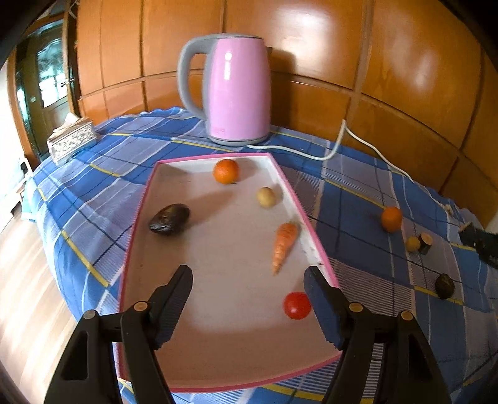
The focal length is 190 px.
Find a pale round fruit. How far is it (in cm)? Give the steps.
Position in the image: (265, 196)
Opposite edges: (261, 187), (271, 207)
Size in the image = sqrt((271 - 261)^2 + (207 - 187)^2) = 22 px
Real size ≈ 2.8 cm
Depth = focal length * real size / size in the image = 190 * 2.8 / 22 = 24.2 cm
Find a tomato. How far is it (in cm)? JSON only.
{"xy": [296, 305], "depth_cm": 14.1}
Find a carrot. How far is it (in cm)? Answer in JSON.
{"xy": [284, 242], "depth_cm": 19.4}
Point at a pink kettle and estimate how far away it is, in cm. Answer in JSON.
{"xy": [232, 90], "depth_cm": 30.2}
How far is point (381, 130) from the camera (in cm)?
37.8
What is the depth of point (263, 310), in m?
0.157
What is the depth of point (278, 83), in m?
0.422
